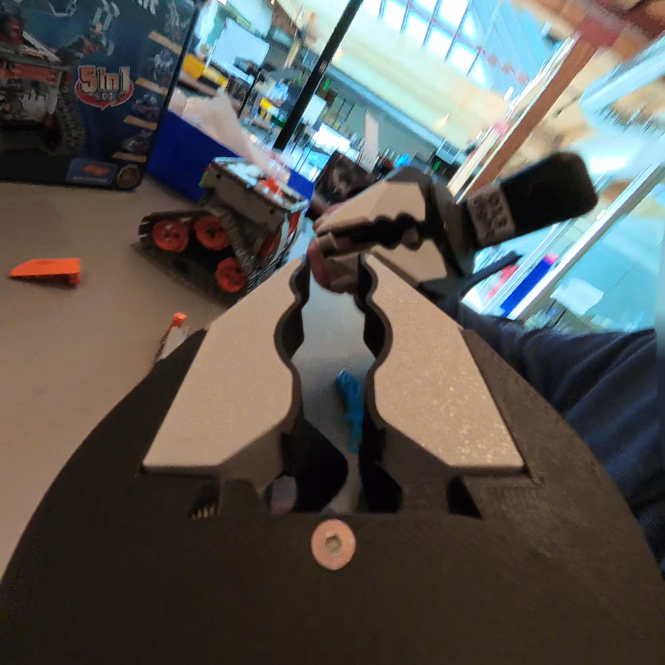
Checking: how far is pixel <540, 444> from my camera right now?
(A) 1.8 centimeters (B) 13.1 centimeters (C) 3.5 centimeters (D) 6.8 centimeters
D
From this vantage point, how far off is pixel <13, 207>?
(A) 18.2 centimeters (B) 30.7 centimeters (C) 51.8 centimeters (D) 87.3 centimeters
B
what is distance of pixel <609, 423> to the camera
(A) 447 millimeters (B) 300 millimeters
B
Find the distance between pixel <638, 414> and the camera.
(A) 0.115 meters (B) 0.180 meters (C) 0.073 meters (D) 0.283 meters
D
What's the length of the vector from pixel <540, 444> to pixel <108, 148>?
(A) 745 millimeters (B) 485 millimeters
B
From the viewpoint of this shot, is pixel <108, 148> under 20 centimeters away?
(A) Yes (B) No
B
